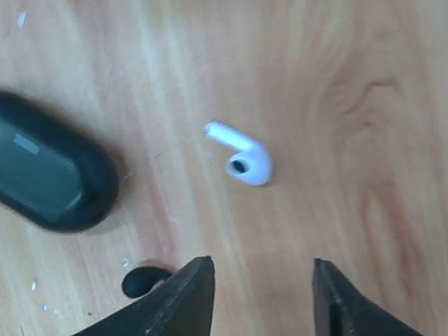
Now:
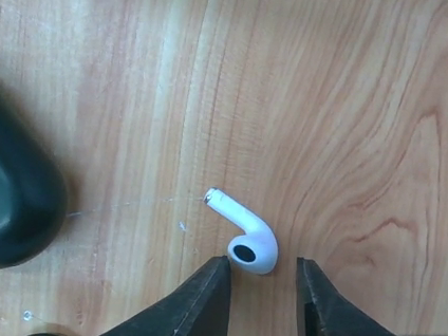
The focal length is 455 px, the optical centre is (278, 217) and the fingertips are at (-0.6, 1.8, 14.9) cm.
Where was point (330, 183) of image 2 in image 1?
[306, 74]
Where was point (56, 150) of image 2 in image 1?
[96, 135]
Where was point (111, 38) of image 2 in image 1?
[100, 36]
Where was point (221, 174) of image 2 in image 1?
[218, 104]
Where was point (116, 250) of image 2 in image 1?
[167, 191]
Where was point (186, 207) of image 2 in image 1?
[204, 139]
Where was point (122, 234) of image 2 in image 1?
[166, 177]
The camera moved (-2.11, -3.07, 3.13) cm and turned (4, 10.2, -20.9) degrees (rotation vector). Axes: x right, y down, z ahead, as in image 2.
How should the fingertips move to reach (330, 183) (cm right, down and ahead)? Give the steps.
Match in image 1: (306, 74)
Lens distortion: small
Corrected for the turn = (306, 74) rotated by (-4, -10.2, 20.9) degrees = (269, 113)
Disparity in y = 113 - 183 = -70 px
Pixels from centre = 113 - 217 = -104 px
Depth = (focal length × move down - pixels from centre × move ahead) / disparity = (455 × (-3.07) - (-104) × 3.13) / (-70) = (-1396.85 - (-325.52)) / (-70) = -1071.33 / (-70) = 15.3 cm
Right of the camera = (x - centre x) × depth / focal length = (330 - 278) × 15.3 / 455 = 1.7 cm
Down from the camera = (y - centre y) × depth / focal length = (183 - 217) × 15.3 / 455 = -1.1 cm
Offset = (right, down, depth) - fingertips = (1.7, -1.1, 15.3) - (-0.6, 1.8, 14.9) = (2.3, -2.9, 0.4) cm
Between the fingers? no
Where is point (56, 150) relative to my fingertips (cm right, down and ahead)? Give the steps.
Match in image 1: (96, 135)
Lens distortion: small
Corrected for the turn = (96, 135) rotated by (-4, -10.2, 20.9) degrees = (40, 83)
Disparity in y = 83 - 150 = -67 px
Pixels from centre = 83 - 217 = -134 px
Depth = (focal length × move down - pixels from centre × move ahead) / disparity = (455 × (-3.07) - (-134) × 3.13) / (-67) = (-1396.85 - (-419.42)) / (-67) = -977.43 / (-67) = 14.6 cm
Right of the camera = (x - centre x) × depth / focal length = (56 - 278) × 14.6 / 455 = -7.1 cm
Down from the camera = (y - centre y) × depth / focal length = (150 - 217) × 14.6 / 455 = -2.1 cm
Offset = (right, down, depth) - fingertips = (-7.1, -2.1, 14.6) - (-0.6, 1.8, 14.9) = (-6.5, -3.9, -0.3) cm
Between the fingers? no
